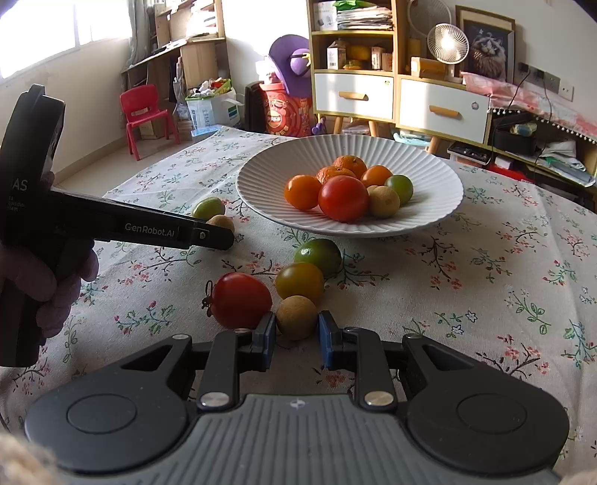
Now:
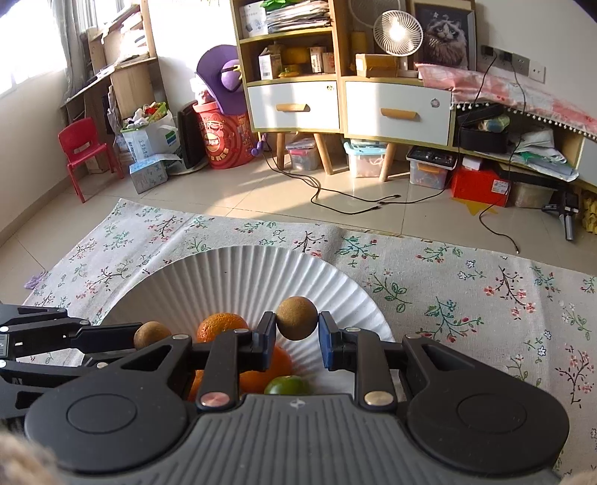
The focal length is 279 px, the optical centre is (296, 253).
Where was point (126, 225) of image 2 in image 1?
[233, 140]
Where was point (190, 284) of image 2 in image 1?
[320, 149]
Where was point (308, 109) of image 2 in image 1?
[366, 99]
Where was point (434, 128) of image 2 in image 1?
[473, 127]
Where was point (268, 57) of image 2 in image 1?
[335, 49]
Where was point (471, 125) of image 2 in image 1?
[504, 128]
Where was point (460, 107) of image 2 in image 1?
[495, 111]
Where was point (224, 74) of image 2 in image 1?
[293, 59]
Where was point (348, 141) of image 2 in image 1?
[397, 131]
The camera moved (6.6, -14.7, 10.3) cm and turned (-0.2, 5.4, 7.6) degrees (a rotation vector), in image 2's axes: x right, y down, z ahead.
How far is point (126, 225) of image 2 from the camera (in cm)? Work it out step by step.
In image 1: (233, 140)
Lens distortion: too large to triangulate
Depth ≈ 35.6 cm
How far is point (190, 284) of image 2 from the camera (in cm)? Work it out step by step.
In image 1: (320, 149)
Lens distortion: too large to triangulate
Depth ≈ 20.6 cm
